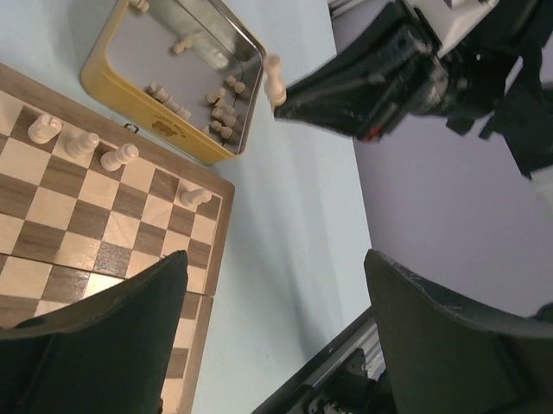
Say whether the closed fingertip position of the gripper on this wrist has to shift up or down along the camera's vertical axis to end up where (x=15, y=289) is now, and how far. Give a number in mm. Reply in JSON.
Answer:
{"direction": "down", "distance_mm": 43}

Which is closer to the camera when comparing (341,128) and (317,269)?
(341,128)

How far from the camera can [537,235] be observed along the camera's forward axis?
2.079ft

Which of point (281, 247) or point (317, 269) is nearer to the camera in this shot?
point (281, 247)

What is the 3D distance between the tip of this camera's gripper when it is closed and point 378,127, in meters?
0.190

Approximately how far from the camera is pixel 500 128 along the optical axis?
280mm

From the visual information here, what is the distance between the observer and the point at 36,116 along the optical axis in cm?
27.8

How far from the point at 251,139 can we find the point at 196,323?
27.2 cm

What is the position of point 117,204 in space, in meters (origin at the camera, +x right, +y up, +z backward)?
(-0.154, 0.004, -0.321)

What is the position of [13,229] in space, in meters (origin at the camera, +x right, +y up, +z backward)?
(-0.205, -0.016, -0.257)

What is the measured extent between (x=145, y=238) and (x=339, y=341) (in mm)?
443

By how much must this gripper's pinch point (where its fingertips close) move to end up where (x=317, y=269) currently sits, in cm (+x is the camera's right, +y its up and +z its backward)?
(7.0, -8.9, -45.2)

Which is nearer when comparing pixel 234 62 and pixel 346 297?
pixel 234 62

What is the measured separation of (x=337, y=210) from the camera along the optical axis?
0.676 meters

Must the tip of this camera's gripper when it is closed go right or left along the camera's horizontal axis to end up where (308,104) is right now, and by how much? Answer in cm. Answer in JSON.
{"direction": "right", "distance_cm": 2.6}

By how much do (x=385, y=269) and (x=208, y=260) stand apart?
11.94 inches

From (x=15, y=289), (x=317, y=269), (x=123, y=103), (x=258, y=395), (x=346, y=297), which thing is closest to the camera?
(x=15, y=289)

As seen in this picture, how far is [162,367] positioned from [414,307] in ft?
0.280

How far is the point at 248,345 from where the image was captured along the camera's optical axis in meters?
0.461

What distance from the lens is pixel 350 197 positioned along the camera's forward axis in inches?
28.44

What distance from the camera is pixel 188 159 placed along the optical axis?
0.418 m

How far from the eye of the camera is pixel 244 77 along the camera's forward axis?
1.602 feet

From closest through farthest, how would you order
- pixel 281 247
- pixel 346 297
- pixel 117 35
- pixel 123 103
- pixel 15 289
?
pixel 15 289, pixel 123 103, pixel 117 35, pixel 281 247, pixel 346 297

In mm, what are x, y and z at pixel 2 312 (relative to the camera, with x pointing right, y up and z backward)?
(-206, -77, -248)

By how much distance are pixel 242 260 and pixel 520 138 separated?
34.2 centimetres

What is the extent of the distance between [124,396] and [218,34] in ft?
1.557

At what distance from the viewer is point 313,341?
0.571 metres
